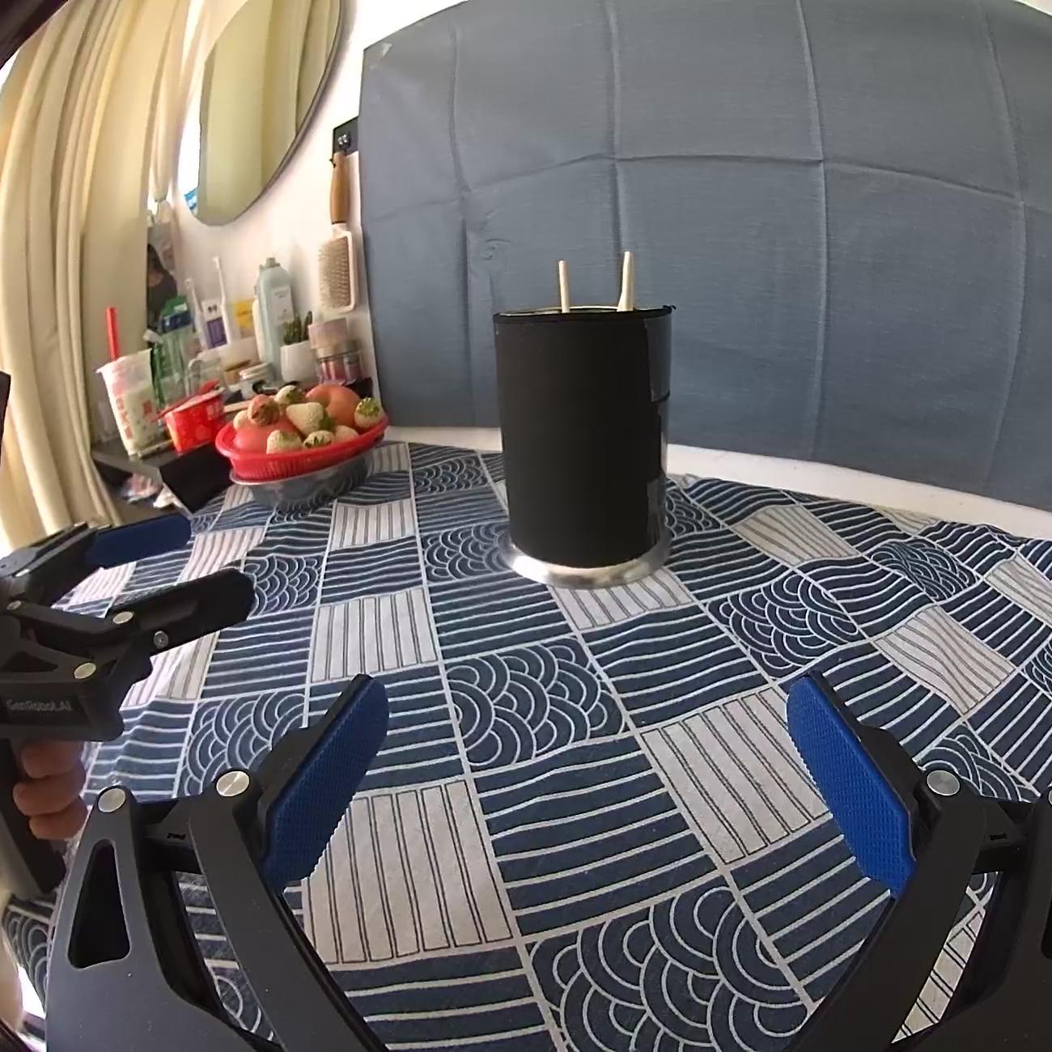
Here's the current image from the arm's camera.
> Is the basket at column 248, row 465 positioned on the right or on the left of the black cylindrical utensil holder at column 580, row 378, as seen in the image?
left
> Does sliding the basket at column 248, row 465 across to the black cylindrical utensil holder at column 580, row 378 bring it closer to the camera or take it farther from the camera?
closer
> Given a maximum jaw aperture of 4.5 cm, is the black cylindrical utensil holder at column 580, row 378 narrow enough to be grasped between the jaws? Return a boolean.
false
